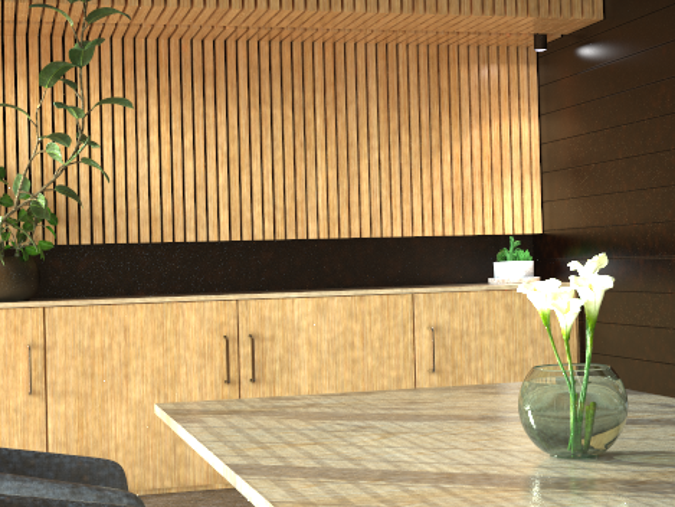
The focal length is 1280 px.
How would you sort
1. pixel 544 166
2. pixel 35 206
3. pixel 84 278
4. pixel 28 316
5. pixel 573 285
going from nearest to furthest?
1. pixel 573 285
2. pixel 35 206
3. pixel 28 316
4. pixel 84 278
5. pixel 544 166

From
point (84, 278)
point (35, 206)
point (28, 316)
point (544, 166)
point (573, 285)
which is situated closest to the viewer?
point (573, 285)

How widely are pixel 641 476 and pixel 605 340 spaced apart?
225 inches

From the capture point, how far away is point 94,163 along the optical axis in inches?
243

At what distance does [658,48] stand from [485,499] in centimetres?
559

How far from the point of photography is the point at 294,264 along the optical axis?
939 cm

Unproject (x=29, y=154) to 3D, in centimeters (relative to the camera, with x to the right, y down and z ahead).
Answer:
(-214, -69, 893)

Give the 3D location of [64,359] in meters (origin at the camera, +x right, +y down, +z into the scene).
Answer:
(-1.73, 0.67, 8.18)

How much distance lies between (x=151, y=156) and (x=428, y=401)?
4.55 meters

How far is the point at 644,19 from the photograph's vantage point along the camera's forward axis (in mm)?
8055

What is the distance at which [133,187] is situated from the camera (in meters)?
8.90

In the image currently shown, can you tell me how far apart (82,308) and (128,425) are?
2.65 ft

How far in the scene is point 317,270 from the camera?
9.44 meters

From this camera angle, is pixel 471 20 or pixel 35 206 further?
pixel 471 20

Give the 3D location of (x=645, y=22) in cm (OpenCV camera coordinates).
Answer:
(196, -147, 803)

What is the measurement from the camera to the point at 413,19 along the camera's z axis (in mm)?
8437

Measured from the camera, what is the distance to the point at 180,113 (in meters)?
8.99

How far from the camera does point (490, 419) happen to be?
4258 millimetres

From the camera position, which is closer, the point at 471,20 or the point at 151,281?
the point at 471,20

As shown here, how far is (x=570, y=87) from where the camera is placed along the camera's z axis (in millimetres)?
9128

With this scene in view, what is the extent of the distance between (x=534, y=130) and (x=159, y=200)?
2.90m

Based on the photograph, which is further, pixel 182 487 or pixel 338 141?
pixel 338 141

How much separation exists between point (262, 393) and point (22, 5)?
2.91 meters
